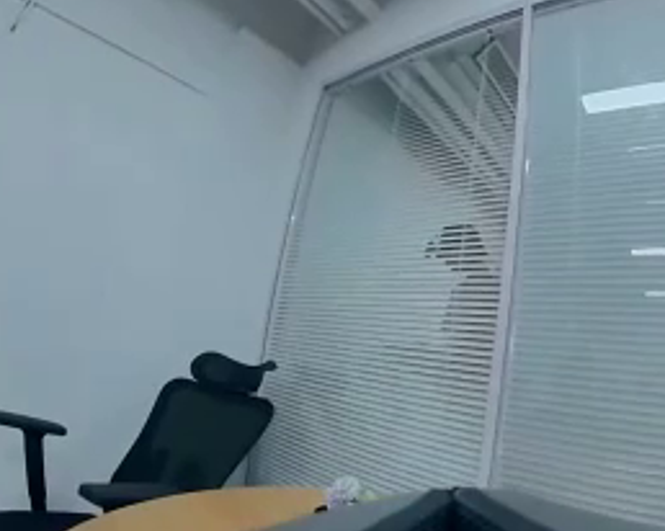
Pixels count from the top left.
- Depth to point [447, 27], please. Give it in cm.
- roughly 144.9 cm
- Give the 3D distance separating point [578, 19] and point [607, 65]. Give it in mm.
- roughly 267 mm
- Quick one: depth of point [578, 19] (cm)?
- roughly 104.2 cm
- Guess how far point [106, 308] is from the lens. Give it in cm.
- roughly 151.0 cm
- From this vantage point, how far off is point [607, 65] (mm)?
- roughly 925 mm
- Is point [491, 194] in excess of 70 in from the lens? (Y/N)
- N
